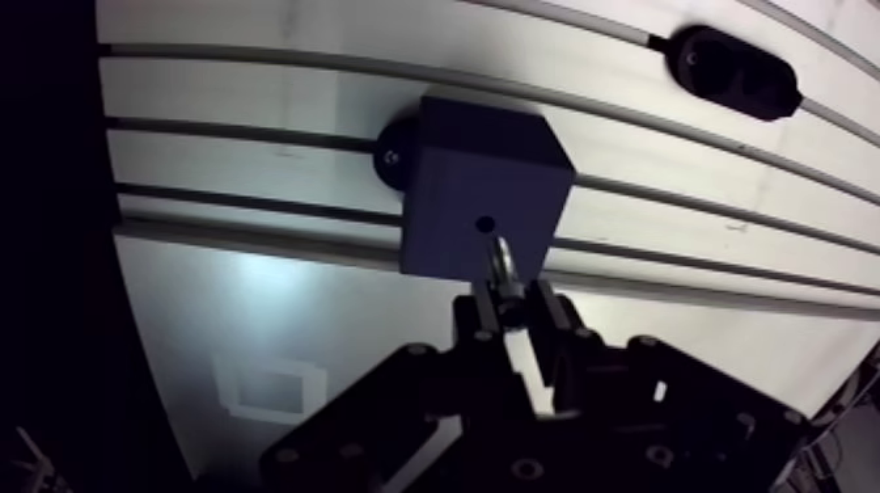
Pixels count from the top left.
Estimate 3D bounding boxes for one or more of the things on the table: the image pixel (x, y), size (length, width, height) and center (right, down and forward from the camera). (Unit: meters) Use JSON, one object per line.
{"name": "black oval device", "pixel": [711, 64], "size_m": [0.093, 0.043, 0.040], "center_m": [0.180, -0.104, 0.253]}

